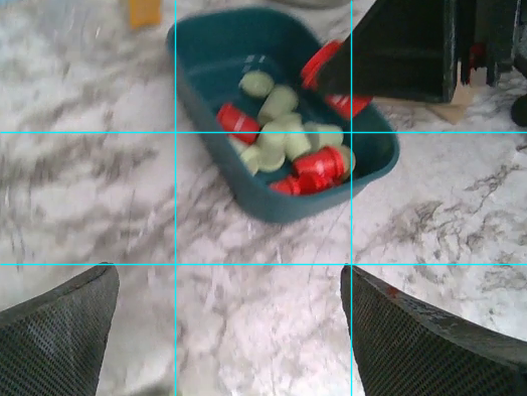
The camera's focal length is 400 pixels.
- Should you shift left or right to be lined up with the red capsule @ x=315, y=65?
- Right
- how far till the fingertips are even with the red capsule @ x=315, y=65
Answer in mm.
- 155 mm
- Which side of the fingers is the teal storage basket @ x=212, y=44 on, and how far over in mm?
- 15 mm left
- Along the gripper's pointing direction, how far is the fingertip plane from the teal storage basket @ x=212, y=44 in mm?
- 356 mm
